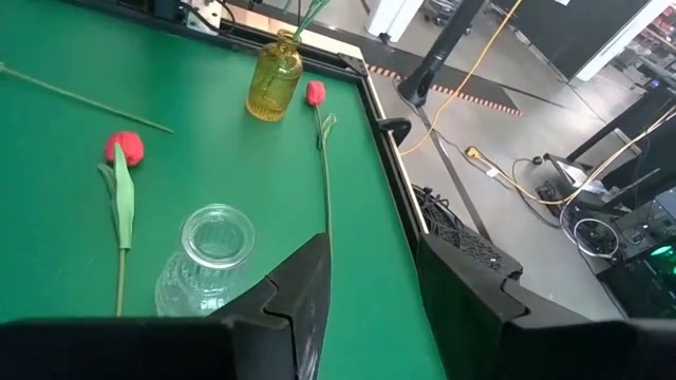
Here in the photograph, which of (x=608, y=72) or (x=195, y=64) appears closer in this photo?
(x=195, y=64)

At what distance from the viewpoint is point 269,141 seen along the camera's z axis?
0.499 m

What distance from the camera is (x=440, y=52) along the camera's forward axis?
97.92 inches

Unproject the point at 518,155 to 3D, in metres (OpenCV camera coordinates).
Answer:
(1.476, -0.308, 2.864)

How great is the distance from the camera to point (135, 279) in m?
0.311

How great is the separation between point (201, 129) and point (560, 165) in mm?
3002

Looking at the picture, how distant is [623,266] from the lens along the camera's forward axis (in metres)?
2.096

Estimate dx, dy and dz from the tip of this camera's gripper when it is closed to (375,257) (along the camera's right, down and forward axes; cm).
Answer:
(3.2, 6.6, 33.6)

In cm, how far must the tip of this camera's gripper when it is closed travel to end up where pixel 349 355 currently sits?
28.4

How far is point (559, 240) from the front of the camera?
2.287 m

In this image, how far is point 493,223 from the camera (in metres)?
2.103

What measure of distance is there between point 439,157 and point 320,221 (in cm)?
203.9

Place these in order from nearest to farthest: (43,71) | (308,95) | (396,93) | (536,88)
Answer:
(43,71), (308,95), (396,93), (536,88)

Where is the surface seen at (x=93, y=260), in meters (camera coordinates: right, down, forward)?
(-0.226, 0.062, 0.306)

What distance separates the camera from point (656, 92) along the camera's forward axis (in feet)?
7.870

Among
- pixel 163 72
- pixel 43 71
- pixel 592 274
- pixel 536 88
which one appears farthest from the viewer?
pixel 536 88

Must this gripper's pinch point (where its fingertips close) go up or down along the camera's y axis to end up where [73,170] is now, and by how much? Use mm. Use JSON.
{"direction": "up", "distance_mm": 41}

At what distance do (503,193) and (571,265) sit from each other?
61.0 centimetres

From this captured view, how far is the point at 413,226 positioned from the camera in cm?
48.8

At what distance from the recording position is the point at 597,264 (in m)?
2.278

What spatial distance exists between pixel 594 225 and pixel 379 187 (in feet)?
8.661

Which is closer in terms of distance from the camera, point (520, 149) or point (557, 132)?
point (520, 149)

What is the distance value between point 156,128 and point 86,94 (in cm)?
9.0

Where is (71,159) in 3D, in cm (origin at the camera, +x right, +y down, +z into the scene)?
(-28.6, -3.4, 35.6)

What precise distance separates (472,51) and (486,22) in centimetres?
138.3

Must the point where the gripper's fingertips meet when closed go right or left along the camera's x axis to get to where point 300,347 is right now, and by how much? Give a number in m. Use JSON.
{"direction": "left", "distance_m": 0.019}

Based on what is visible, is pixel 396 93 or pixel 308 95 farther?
pixel 396 93
